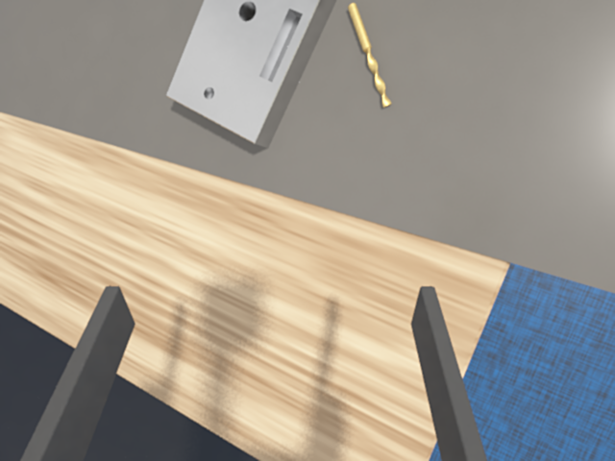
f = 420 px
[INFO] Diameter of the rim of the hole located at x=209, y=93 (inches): 0.3
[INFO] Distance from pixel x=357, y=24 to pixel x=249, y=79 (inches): 2.5
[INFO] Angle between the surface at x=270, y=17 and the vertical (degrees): 90
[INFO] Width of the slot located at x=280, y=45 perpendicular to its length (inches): 0.3
